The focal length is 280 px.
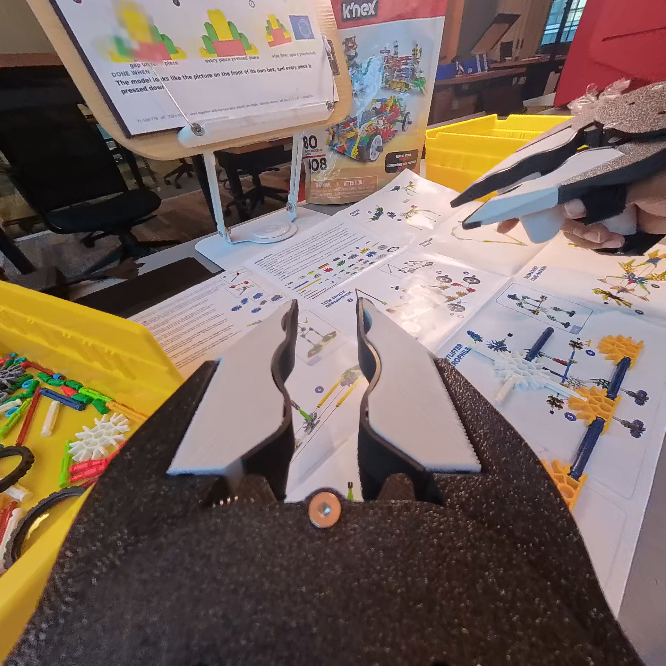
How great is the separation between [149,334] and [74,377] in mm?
168

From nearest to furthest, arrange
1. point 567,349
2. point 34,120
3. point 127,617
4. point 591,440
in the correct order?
point 127,617 < point 591,440 < point 567,349 < point 34,120

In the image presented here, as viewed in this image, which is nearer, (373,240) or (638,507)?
(638,507)

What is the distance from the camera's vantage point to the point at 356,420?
208 millimetres

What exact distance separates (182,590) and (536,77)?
504.3cm

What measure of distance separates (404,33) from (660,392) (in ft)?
1.837

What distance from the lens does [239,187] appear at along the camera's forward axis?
74.01 inches

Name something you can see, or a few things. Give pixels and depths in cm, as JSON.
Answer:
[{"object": "white snowflake connector", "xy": [522, 371], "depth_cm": 22.1}, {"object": "yellow bin", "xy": [90, 346], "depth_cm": 18.2}, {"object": "kit box", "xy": [375, 108], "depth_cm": 47.6}, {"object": "large unfolded instruction sheet", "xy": [407, 259], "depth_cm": 37.6}, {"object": "white stand", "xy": [266, 230], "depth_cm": 46.6}]

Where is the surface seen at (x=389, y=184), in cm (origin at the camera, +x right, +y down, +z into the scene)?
(10.6, -27.9, 52.4)

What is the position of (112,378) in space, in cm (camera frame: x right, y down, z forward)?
(-16.1, 3.4, 20.5)

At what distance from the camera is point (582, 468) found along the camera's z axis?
167 mm

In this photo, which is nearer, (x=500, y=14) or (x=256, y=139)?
(x=256, y=139)

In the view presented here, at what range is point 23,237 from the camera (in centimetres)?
260.4

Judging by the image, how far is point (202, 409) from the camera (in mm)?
77

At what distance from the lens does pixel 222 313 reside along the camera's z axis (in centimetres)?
31.6

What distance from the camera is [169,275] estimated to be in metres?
0.404

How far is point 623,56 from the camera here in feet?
2.210

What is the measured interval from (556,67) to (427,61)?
456.3 cm
